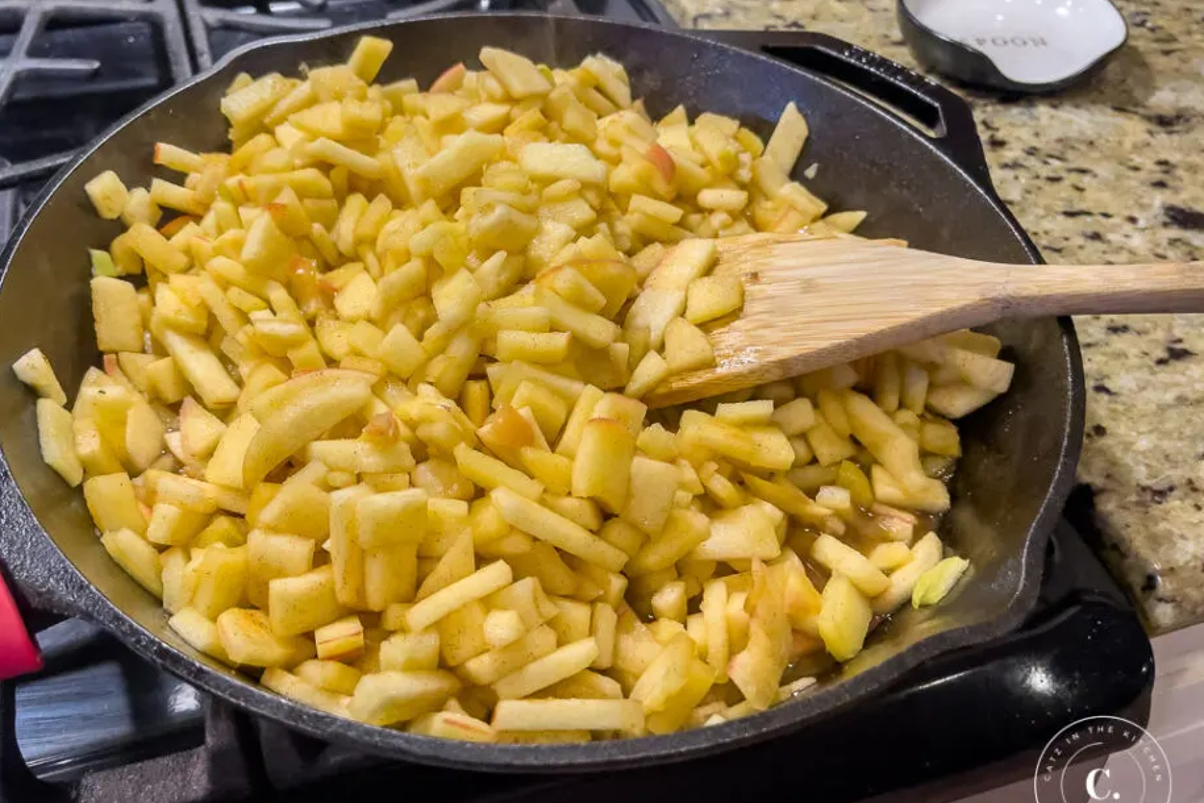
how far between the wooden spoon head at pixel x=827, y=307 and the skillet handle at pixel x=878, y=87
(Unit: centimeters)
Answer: ~12.0 centimetres.
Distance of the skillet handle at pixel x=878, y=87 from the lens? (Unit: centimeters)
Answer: ~53.2 centimetres.
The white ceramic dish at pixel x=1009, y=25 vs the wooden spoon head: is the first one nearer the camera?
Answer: No.
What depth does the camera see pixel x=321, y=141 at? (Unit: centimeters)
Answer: ~49.2 centimetres.
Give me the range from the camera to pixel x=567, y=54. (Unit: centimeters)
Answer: ~55.8 centimetres.
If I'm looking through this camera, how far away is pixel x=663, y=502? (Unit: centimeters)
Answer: ~42.4 centimetres.
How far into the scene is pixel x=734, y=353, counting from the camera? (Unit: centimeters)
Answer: ~46.1 centimetres.
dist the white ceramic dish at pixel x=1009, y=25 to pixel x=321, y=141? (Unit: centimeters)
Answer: ~33.1 centimetres.
